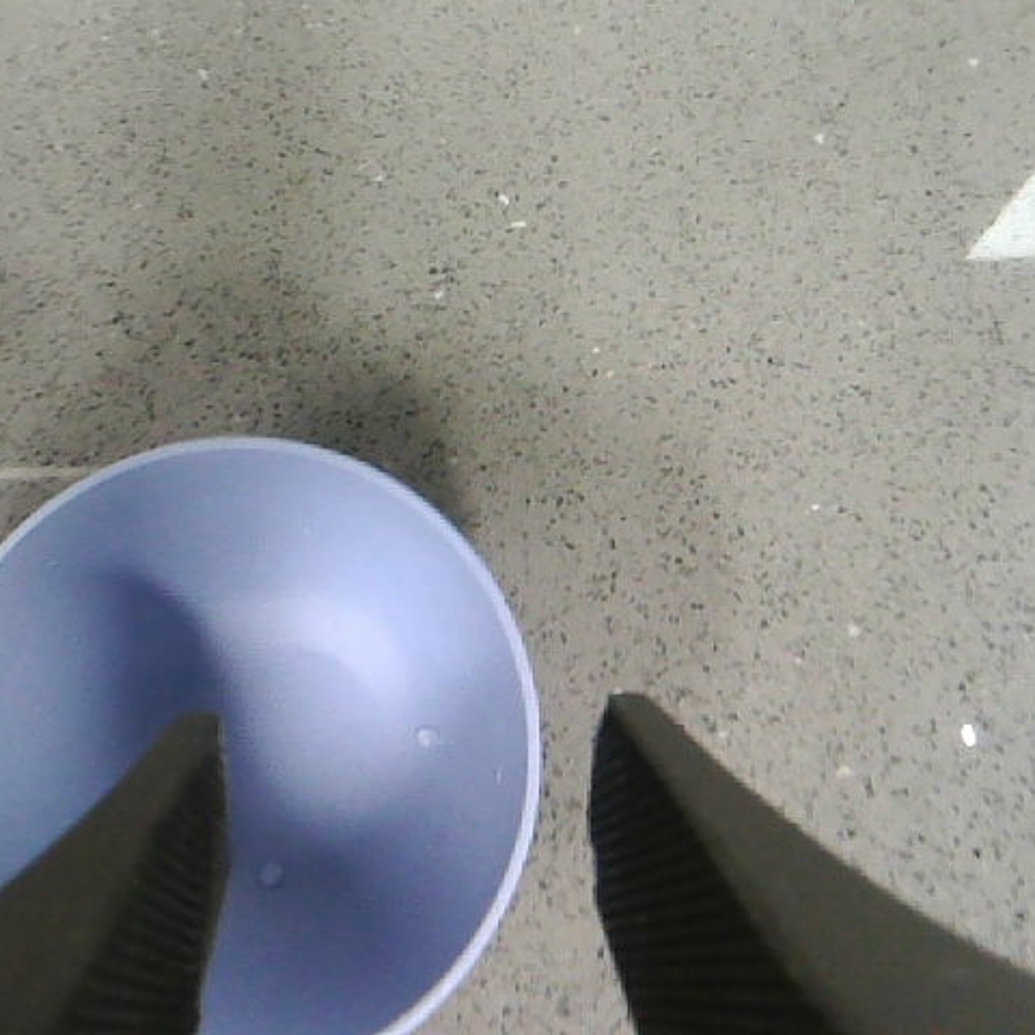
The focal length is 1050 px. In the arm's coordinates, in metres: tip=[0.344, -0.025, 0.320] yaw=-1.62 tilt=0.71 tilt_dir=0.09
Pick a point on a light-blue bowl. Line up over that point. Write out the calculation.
Light-blue bowl: pixel (264, 583)
Spot straight below the gripper: (488, 824)
Offset right in the image ≈ -0.061 m
Offset up in the image ≈ 0.067 m
Image right, in the arm's axes = (cos(yaw), sin(yaw)) = (cos(-1.62), sin(-1.62)) = (-0.049, -0.999)
Image up, in the arm's axes = (-sin(yaw), cos(yaw)) = (0.999, -0.049)
Move = offset right * image right + offset up * image up = -0.061 * (-0.049, -0.999) + 0.067 * (0.999, -0.049) = (0.070, 0.058) m
Goal = tip + move = (0.344, -0.025) + (0.070, 0.058) = (0.414, 0.033) m
Distance to move = sqrt(0.070^2 + 0.058^2) = 0.091 m
Lined up before moving (within 0.02 m)? 0.091 >= 0.02, so no
